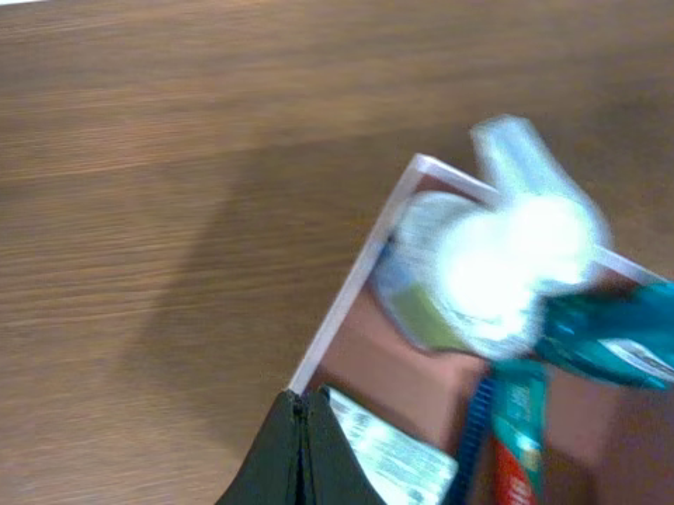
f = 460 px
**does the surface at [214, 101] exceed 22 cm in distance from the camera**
yep

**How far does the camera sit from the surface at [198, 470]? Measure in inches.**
10.7 in

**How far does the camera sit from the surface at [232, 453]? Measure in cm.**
27.6 cm

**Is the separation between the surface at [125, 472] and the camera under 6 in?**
nope

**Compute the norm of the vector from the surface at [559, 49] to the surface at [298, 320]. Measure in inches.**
11.4 in

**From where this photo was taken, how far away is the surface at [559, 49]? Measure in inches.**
14.2 in

